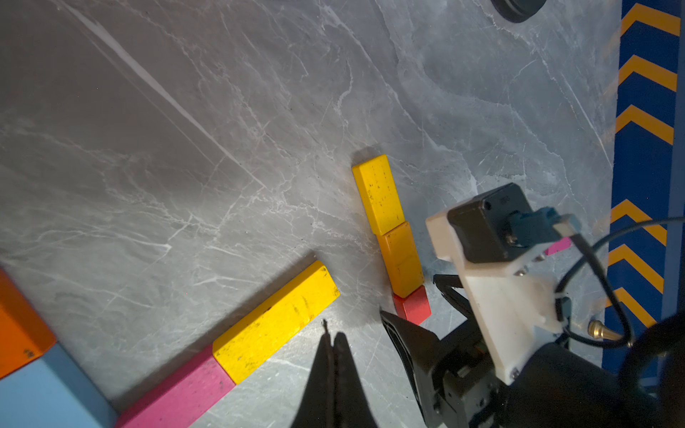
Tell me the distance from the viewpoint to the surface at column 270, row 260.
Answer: About 18.1 centimeters.
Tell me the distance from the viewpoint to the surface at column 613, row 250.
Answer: About 48.2 centimeters.
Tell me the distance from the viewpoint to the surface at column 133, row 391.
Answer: About 15.0 centimeters.
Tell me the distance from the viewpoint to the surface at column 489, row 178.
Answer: About 28.3 centimeters.
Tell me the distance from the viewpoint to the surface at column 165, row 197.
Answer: About 15.0 centimeters.
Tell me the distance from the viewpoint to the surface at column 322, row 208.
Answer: About 19.6 centimeters.
